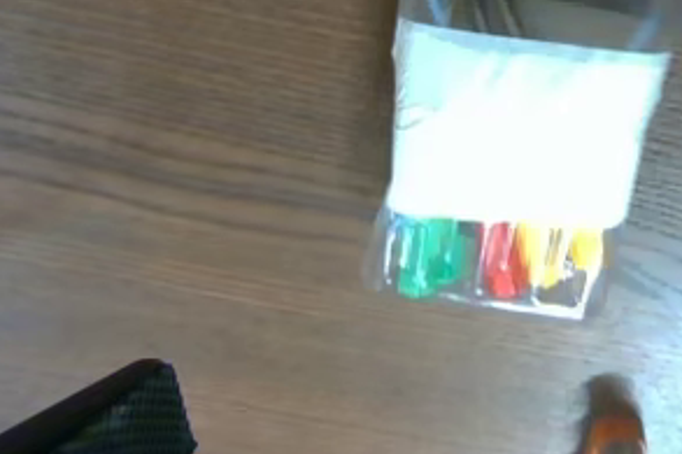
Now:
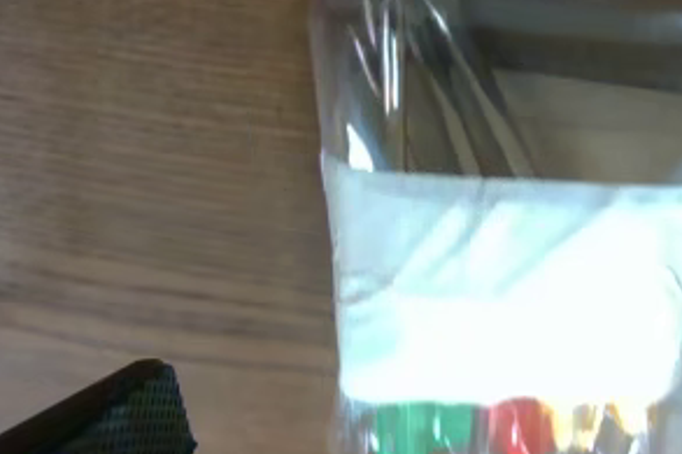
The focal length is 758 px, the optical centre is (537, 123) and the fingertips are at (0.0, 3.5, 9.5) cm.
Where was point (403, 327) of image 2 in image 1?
[441, 148]
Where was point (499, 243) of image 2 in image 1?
[514, 85]
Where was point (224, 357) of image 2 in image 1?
[269, 225]
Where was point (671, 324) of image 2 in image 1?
[624, 160]
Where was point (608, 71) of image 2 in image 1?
out of view
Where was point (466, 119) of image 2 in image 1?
[489, 15]
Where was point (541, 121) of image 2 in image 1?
[540, 23]
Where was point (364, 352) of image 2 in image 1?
[411, 168]
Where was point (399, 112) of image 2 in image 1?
out of view
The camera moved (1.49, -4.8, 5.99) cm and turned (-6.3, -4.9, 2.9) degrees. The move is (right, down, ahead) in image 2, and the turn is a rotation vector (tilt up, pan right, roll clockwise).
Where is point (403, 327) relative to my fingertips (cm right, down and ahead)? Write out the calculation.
Match in image 1: (441, 148)
Lens distortion: small
Without the rotation = (441, 148) rotated by (6.3, 4.9, -2.9) degrees = (505, 68)
Disparity in y = 68 - 327 = -259 px
Pixels from centre = 68 - 123 = -55 px
Depth = (focal length · move down - pixels from centre · move ahead) / disparity = (758 · (-4.8) - (-55) · 5.99) / (-259) = (-3638.4 - (-329.45)) / (-259) = -3308.95 / (-259) = 12.8 cm
Right of the camera = (x - centre x) · depth / focal length = (403 - 537) · 12.8 / 758 = -2.3 cm
Down from the camera = (y - centre y) · depth / focal length = (327 - 123) · 12.8 / 758 = 3.4 cm
Offset = (right, down, depth) - fingertips = (-2.3, 3.4, 12.8) - (0.0, 3.5, 9.5) = (-2.3, -0.1, 3.3) cm
Between the fingers? no
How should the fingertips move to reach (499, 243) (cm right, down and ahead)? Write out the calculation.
Match in image 1: (514, 85)
Lens distortion: small
Without the rotation = (514, 85) rotated by (6.3, 4.9, -2.9) degrees = (575, 0)
Disparity in y = 0 - 243 = -243 px
Pixels from centre = 0 - 123 = -123 px
Depth = (focal length · move down - pixels from centre · move ahead) / disparity = (758 · (-4.8) - (-123) · 5.99) / (-243) = (-3638.4 - (-736.77)) / (-243) = -2901.63 / (-243) = 11.9 cm
Right of the camera = (x - centre x) · depth / focal length = (499 - 537) · 11.9 / 758 = -0.6 cm
Down from the camera = (y - centre y) · depth / focal length = (243 - 123) · 11.9 / 758 = 1.9 cm
Offset = (right, down, depth) - fingertips = (-0.6, 1.9, 11.9) - (0.0, 3.5, 9.5) = (-0.6, -1.6, 2.4) cm
Between the fingers? no
